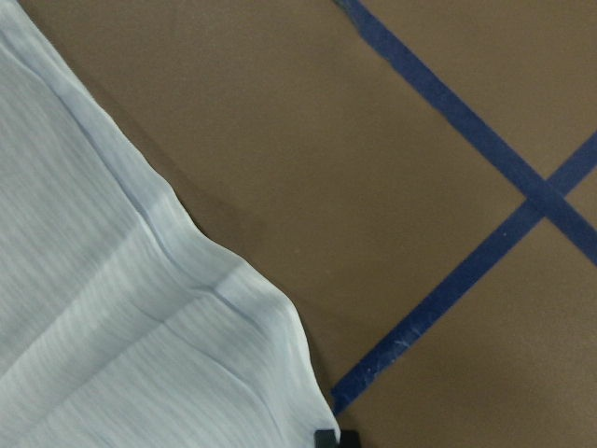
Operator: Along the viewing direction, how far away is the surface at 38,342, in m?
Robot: Looks like 0.191 m.
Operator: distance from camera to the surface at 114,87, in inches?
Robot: Maybe 7.5 in.
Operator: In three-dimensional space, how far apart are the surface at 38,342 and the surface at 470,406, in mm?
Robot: I get 187 mm.
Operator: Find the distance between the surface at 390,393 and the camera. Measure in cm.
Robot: Close to 17.9 cm.
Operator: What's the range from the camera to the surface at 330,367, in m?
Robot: Roughly 0.181 m from the viewpoint.
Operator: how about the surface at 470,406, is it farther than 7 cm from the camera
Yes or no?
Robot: yes
